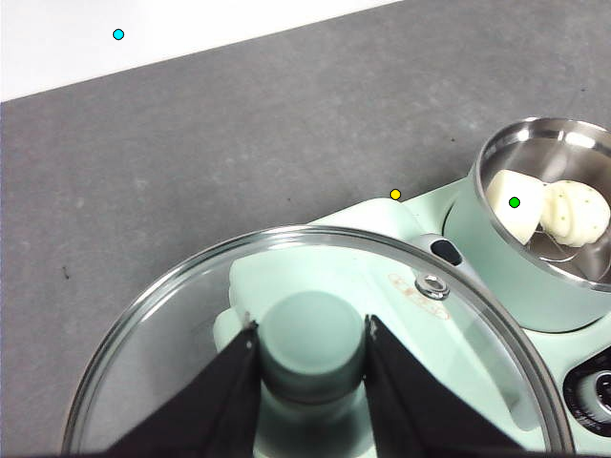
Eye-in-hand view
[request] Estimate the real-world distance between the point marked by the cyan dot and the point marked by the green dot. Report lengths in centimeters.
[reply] approximately 49.5 cm
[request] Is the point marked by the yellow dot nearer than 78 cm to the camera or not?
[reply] yes
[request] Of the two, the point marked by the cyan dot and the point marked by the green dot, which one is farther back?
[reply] the point marked by the cyan dot
